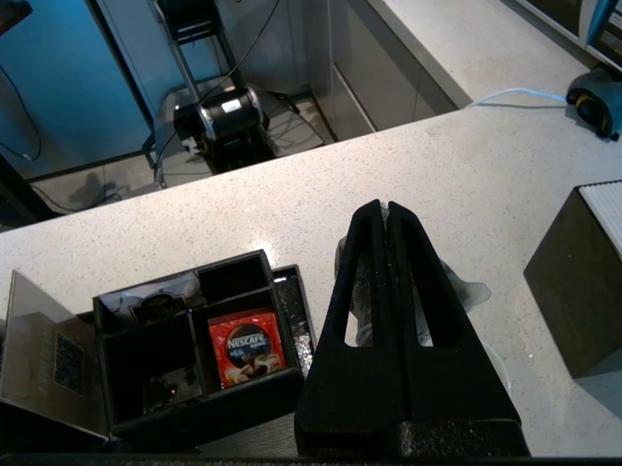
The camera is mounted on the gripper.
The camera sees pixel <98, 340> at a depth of 38.7 centimeters.
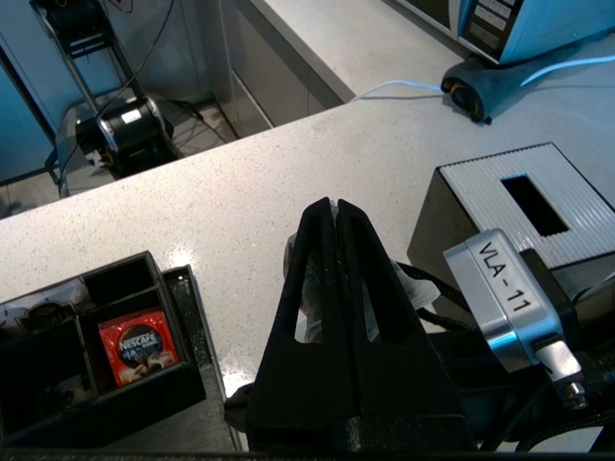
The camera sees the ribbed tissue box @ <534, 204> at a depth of 38.6 centimeters.
